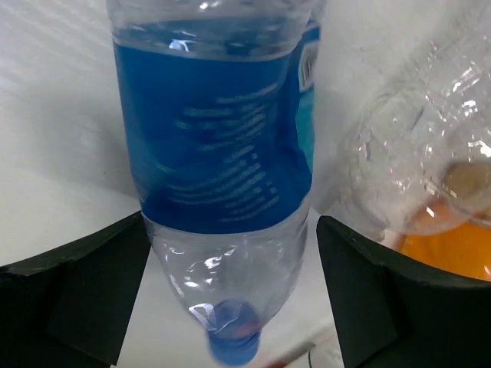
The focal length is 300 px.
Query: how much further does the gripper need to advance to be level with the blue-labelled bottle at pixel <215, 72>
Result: 0.012 meters.
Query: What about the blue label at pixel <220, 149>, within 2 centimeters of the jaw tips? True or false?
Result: False.
